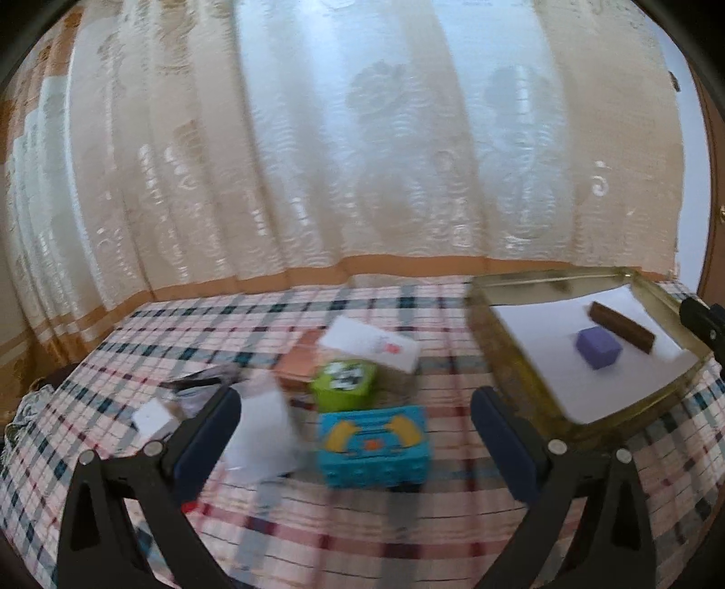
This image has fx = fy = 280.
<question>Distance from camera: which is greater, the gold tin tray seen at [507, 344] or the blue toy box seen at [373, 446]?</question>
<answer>gold tin tray</answer>
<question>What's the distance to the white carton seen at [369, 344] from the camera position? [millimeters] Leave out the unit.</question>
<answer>220</answer>
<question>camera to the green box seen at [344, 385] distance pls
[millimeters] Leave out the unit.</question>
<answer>187</answer>
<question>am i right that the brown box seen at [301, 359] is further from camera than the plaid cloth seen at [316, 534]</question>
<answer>yep</answer>
